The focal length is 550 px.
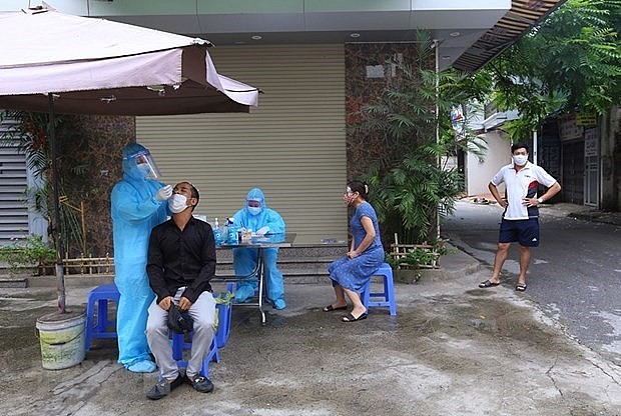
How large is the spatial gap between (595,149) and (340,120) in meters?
12.5

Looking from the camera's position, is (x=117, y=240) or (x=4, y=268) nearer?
(x=117, y=240)

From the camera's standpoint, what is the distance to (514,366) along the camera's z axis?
4332 mm

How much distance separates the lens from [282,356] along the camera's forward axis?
4.64 meters

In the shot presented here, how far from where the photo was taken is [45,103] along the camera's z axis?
528 cm

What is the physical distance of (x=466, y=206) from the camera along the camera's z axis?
22.1 m

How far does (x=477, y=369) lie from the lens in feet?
14.0

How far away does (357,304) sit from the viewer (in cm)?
559

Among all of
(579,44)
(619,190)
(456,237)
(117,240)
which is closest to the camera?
(117,240)

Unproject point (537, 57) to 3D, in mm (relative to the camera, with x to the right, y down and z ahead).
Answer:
(4069, -2704, 9812)

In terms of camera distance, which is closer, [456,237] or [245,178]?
[245,178]

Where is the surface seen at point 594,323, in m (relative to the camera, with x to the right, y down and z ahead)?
(2.86, 1.16, 5.50)

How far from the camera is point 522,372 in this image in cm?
421

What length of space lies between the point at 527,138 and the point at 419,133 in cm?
1399

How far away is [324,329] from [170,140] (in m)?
4.02

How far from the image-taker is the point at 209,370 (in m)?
4.34

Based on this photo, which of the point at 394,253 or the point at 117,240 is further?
the point at 394,253

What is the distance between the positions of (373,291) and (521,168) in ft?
7.85

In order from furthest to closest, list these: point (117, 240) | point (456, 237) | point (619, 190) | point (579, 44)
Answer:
point (619, 190) > point (456, 237) > point (579, 44) > point (117, 240)

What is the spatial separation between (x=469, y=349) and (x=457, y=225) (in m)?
10.1

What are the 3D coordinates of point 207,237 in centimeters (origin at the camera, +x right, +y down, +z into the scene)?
(-79, 23, 420)

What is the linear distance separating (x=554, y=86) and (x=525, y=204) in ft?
17.6

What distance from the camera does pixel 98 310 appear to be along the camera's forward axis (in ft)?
16.8
